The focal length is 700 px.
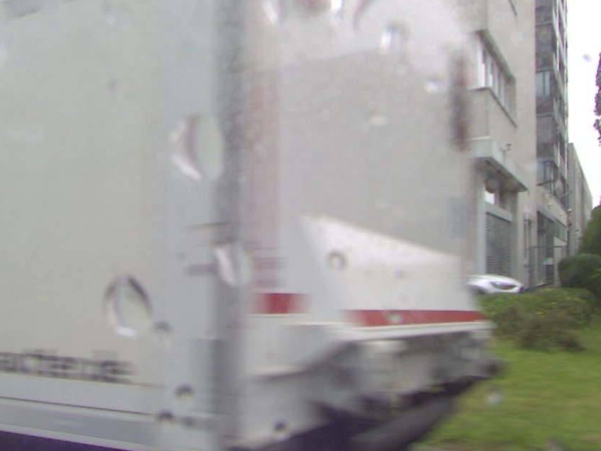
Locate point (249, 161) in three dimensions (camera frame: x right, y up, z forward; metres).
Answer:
(-0.12, 0.14, 1.65)

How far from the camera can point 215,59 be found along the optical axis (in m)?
1.60

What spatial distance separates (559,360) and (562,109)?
204 feet

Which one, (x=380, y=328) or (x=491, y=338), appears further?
(x=491, y=338)

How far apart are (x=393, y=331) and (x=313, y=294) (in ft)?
1.15

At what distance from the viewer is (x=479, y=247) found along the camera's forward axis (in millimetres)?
3913

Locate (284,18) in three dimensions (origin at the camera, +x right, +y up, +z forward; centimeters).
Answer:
(-5, 50, 182)

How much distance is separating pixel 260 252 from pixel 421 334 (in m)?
0.94

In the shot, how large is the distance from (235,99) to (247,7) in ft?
0.76

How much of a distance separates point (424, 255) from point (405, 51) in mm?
761

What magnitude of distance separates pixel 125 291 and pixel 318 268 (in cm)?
54

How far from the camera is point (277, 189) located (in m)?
1.72

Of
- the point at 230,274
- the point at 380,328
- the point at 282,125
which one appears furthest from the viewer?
the point at 380,328

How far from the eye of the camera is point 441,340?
270 centimetres

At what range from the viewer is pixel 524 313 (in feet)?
40.3

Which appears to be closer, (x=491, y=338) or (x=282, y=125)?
(x=282, y=125)

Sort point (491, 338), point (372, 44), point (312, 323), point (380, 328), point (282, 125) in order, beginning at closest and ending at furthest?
point (282, 125) < point (312, 323) < point (380, 328) < point (372, 44) < point (491, 338)

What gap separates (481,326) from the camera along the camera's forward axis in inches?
128

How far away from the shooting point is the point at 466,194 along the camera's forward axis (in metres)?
3.68

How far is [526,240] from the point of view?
2928cm

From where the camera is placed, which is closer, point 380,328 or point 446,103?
point 380,328

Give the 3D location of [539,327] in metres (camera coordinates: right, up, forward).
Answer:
(3.38, -1.44, 10.78)

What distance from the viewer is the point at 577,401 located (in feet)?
23.5
